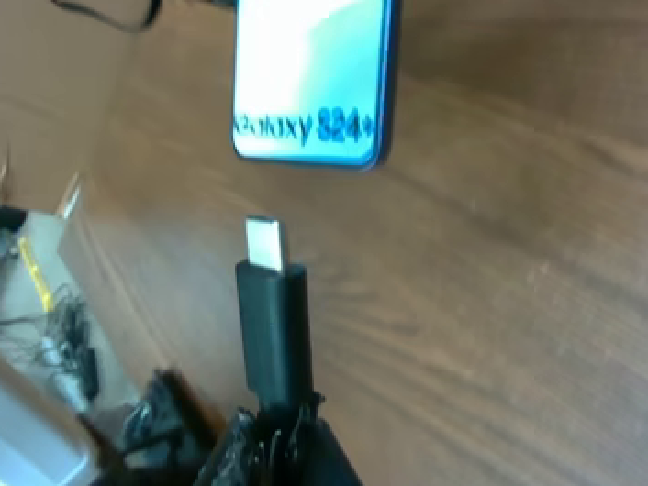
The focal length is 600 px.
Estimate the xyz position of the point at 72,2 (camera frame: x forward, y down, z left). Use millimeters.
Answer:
(775, -324, 339)

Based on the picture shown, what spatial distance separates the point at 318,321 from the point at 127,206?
38.8 centimetres

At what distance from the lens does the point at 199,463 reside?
20.02 inches

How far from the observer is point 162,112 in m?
0.742

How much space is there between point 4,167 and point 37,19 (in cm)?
20.8

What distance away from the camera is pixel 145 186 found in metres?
0.736

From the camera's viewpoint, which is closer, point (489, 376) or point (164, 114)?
point (489, 376)

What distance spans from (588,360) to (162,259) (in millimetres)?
474

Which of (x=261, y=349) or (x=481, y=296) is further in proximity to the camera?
(x=481, y=296)

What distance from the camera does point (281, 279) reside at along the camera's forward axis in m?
0.089

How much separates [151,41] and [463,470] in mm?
684

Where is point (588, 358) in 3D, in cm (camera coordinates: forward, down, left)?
(33.6, 6.4, -14.5)

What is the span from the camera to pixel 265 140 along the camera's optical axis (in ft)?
0.733

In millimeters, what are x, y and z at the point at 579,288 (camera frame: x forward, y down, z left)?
(346, 26, -144)

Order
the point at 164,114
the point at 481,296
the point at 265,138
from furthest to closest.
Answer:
the point at 164,114
the point at 481,296
the point at 265,138

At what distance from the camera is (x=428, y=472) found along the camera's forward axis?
0.390 metres

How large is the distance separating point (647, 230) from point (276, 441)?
30.6cm

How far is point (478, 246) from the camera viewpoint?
39.6 cm

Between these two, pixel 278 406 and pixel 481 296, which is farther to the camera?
pixel 481 296

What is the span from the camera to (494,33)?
417 mm

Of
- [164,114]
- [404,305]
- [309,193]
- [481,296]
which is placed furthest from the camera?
[164,114]

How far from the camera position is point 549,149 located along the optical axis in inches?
14.71

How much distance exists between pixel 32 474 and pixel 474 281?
12.15 inches
